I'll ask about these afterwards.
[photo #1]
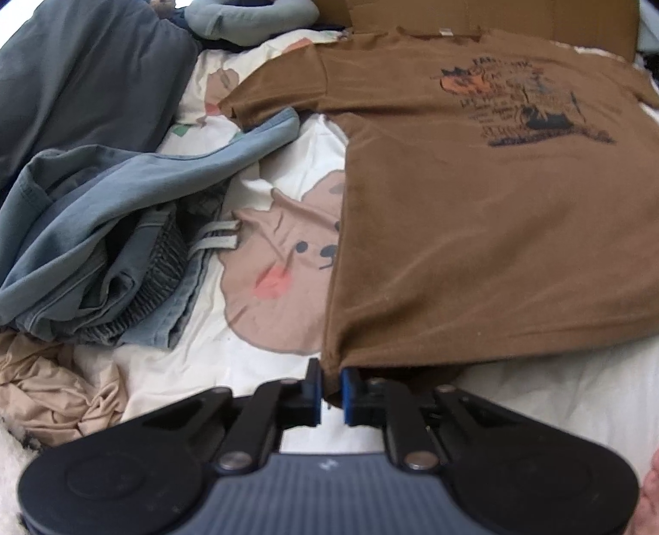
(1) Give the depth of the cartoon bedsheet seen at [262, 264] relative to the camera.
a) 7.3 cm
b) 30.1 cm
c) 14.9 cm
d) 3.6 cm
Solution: b)
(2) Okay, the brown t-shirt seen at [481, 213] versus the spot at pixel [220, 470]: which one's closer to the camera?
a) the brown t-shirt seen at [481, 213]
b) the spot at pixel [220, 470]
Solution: b)
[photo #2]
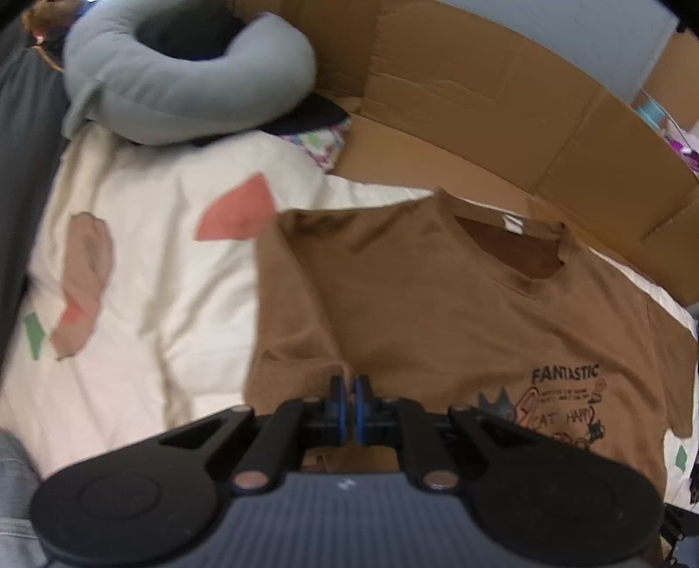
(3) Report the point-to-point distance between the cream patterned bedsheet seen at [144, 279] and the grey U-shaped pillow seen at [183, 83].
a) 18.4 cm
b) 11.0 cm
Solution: a)
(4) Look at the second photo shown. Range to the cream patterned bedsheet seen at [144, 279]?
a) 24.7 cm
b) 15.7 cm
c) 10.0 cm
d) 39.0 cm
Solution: a)
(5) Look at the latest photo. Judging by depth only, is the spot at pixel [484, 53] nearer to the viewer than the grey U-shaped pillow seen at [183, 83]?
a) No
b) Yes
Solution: a)
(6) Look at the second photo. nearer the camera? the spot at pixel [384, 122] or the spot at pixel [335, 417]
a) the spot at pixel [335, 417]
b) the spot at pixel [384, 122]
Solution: a)
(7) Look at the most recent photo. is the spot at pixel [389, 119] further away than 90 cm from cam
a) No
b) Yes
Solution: a)
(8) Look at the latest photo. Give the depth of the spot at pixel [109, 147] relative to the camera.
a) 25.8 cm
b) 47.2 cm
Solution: a)
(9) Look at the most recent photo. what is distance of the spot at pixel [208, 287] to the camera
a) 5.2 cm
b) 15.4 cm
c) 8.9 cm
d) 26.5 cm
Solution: d)
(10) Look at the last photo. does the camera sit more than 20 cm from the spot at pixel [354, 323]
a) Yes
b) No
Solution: a)
